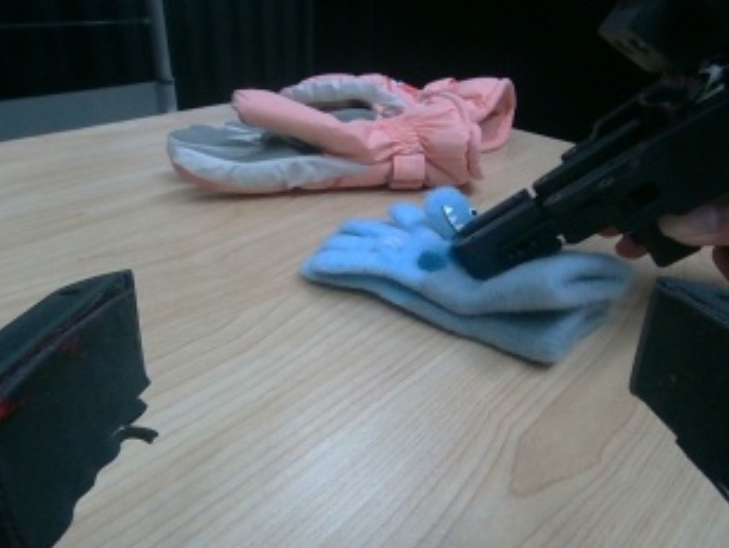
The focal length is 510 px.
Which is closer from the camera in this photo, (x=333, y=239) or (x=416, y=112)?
(x=333, y=239)

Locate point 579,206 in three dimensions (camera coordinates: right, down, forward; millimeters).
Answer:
(82, -26, 200)

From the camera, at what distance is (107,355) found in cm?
7.8

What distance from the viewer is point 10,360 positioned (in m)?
0.06

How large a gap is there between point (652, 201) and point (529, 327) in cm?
6.3

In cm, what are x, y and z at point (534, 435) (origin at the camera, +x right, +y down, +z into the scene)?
(5.6, 5.4, 17.3)

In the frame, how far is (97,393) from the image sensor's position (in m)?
0.07

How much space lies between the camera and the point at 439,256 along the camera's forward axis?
0.23 metres

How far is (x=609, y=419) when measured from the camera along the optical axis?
182mm

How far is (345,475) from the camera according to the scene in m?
0.15

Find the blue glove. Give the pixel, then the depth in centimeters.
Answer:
[477,282], 21.9 centimeters

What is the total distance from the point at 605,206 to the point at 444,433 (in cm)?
10.4

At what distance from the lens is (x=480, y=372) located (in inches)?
7.84

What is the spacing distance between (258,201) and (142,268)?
0.318 ft

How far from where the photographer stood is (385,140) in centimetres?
33.2

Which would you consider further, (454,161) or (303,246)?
(454,161)

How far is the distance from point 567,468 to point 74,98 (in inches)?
46.76

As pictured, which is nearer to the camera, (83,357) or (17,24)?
(83,357)
